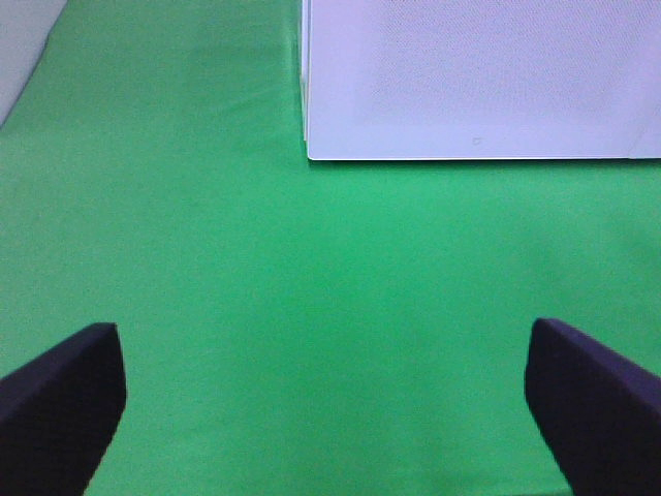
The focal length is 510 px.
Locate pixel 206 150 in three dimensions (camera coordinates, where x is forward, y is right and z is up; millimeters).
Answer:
(552, -133, 81)

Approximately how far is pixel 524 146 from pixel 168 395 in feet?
1.310

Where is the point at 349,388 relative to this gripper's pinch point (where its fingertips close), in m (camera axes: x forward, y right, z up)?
(0.258, 0.016, -0.089)

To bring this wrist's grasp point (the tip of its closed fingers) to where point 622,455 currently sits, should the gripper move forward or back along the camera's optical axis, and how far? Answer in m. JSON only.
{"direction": "back", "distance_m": 0.033}

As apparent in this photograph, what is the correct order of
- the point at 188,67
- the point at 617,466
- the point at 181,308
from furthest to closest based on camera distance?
the point at 188,67 → the point at 181,308 → the point at 617,466

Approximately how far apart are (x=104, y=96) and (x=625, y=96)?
56.0 cm

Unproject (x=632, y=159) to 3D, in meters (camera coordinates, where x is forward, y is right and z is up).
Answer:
(0.547, 0.323, 0.070)

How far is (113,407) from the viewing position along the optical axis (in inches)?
4.51

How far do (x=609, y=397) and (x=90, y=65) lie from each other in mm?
709

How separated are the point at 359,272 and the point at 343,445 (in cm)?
14.7

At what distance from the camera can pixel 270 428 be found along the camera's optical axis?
0.359 meters

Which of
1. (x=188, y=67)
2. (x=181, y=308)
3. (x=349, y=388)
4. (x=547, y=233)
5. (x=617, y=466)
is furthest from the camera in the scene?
(x=188, y=67)

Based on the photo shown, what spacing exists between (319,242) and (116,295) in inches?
7.07

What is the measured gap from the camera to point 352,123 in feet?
1.593

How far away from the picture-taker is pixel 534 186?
1.705 feet

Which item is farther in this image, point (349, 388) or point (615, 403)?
point (349, 388)

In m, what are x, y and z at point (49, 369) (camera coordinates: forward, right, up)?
(0.093, -0.050, -0.026)

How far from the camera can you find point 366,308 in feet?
1.390

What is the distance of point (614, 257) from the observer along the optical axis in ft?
1.510

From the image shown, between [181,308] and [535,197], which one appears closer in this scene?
[181,308]

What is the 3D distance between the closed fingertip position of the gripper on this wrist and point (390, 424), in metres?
0.268

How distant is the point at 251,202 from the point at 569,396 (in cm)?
42.3

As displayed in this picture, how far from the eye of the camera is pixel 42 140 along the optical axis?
0.562m

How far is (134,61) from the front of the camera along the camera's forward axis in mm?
666

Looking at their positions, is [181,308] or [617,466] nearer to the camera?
[617,466]

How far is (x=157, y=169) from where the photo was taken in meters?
0.532

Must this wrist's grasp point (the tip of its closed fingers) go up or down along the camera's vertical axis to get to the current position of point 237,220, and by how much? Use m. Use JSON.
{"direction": "up", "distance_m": 0.036}
